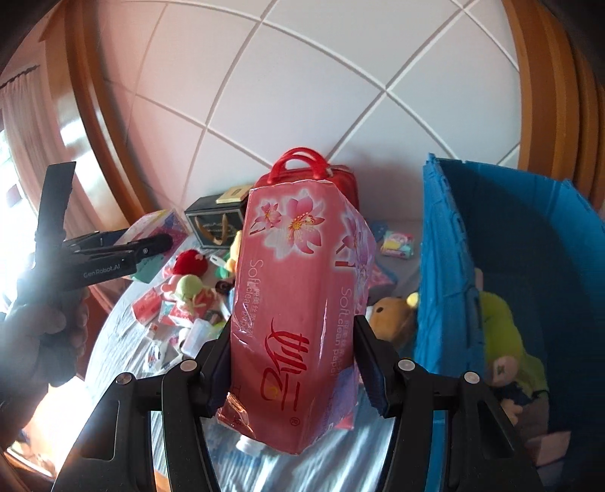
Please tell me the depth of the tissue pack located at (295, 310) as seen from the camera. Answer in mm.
87mm

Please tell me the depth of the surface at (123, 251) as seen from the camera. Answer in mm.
152mm

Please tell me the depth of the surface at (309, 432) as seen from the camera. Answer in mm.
80mm

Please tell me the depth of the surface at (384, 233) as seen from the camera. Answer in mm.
693mm

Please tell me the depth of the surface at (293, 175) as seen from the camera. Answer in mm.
620mm

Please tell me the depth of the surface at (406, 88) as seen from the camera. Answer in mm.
466mm

